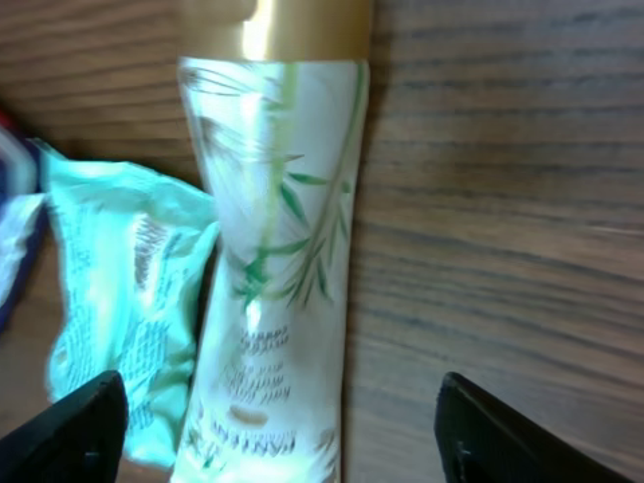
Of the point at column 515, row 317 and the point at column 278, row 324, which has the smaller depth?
point at column 278, row 324
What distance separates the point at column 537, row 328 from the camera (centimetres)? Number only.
14.3
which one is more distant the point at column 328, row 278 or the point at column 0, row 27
point at column 0, row 27
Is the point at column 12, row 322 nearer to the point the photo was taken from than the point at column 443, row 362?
No.
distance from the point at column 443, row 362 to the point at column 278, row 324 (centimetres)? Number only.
6.7
